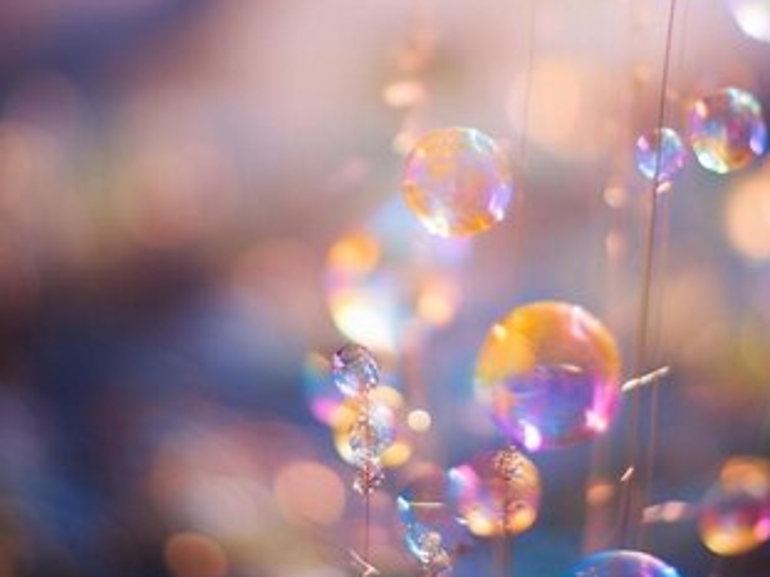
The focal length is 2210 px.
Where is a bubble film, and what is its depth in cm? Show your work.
Position in the image: (548, 375)
Opposite edges: (538, 303), (560, 444)
Size in the image = sqrt((560 - 538)**2 + (444 - 303)**2) = 143 px
True size ~ 2.4 cm
Depth = focal length * true size / size in the image = 2210 * 2.4 / 143 = 37.1 cm
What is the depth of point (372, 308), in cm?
48.3
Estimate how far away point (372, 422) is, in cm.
36.3
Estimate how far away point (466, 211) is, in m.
0.390
